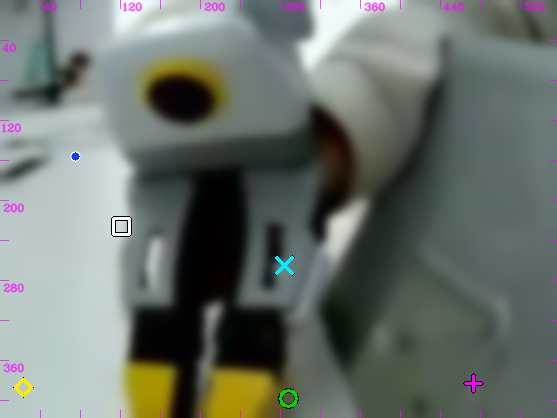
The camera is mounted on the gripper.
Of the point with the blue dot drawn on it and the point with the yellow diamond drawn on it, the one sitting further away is the point with the blue dot drawn on it.
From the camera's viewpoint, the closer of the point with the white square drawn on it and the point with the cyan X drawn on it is the point with the cyan X drawn on it.
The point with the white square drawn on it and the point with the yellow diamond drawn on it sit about two hundred sixteen millimetres from each other.
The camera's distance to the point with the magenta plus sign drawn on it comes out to one hundred eighty-five millimetres.
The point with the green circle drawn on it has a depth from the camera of one hundred eighty-eight millimetres.
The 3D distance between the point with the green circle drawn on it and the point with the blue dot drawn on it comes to six hundred nineteen millimetres.
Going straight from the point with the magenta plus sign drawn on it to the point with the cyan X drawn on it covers one hundred fourteen millimetres.
